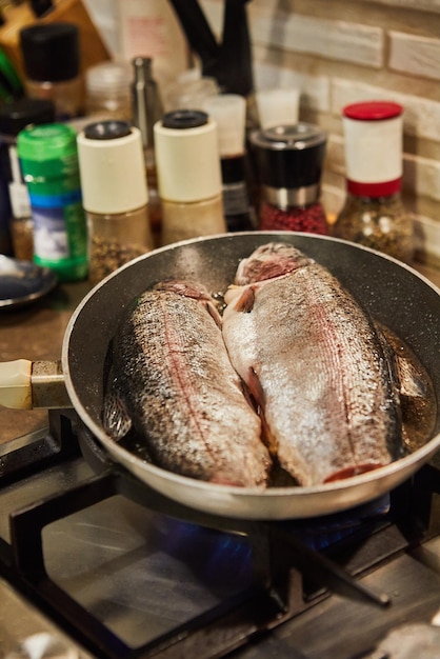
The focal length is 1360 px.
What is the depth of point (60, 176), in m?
1.427
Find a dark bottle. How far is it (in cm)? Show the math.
Location: (144, 124)
Endpoints: (142, 57), (157, 242)
Size in the image = sqrt((157 - 142)**2 + (242 - 57)**2) = 186 px
Actual size ~ 20.8 cm
Depth = focal length * actual size / size in the image = 1360 * 20.8 / 186 = 152.1 cm
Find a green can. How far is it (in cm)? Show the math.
Location: (55, 199)
Endpoints: (42, 125), (67, 279)
Size in the image = sqrt((67 - 42)**2 + (279 - 125)**2) = 156 px
Actual size ~ 16.5 cm
Depth = focal length * actual size / size in the image = 1360 * 16.5 / 156 = 143.8 cm
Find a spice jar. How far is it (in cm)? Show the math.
Location: (113, 195)
Endpoints: (111, 121), (115, 268)
Size in the image = sqrt((115 - 111)**2 + (268 - 121)**2) = 147 px
Actual size ~ 14.9 cm
Depth = focal length * actual size / size in the image = 1360 * 14.9 / 147 = 137.9 cm
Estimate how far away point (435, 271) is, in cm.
147.0
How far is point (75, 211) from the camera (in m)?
1.455
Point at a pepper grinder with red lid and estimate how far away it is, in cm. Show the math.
Location: (375, 179)
Endpoints: (368, 101), (379, 251)
Size in the image = sqrt((379 - 368)**2 + (251 - 101)**2) = 150 px
Actual size ~ 15.4 cm
Depth = focal length * actual size / size in the image = 1360 * 15.4 / 150 = 139.6 cm
